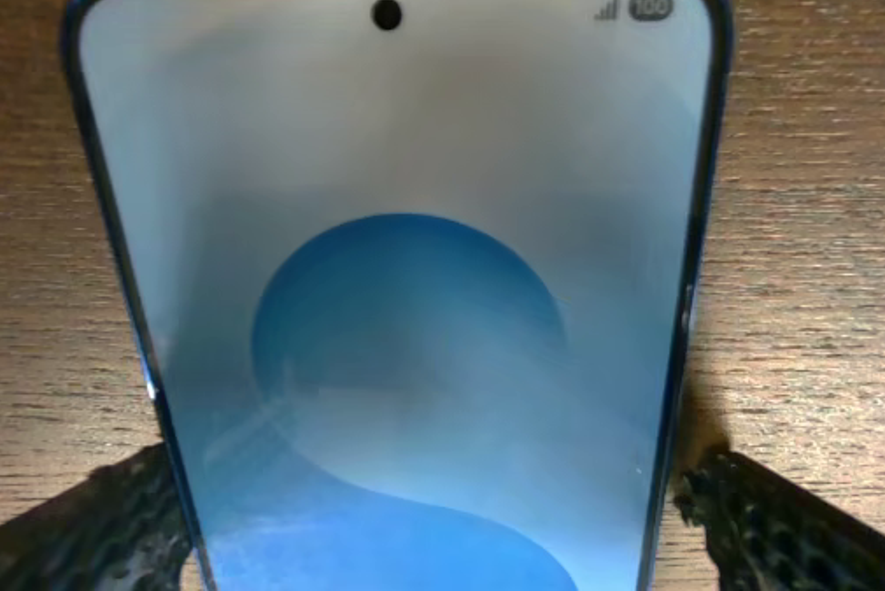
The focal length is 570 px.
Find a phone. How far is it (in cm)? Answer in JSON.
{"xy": [402, 142], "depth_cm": 6.8}
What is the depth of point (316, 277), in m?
0.074
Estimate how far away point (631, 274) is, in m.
0.076
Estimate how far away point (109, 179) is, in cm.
7.1
